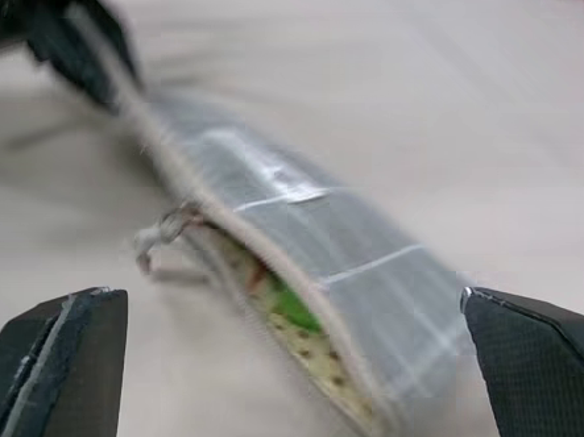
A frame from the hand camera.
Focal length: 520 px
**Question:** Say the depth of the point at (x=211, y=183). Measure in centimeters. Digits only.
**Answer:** 19.8

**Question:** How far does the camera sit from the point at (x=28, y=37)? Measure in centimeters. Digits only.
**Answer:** 22.5

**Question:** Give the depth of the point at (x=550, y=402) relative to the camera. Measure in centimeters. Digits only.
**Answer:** 7.7

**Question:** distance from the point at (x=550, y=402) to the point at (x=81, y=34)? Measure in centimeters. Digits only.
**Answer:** 22.3

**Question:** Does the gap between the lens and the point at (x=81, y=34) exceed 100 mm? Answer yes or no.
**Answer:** yes

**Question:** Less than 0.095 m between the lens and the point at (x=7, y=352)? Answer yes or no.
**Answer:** yes

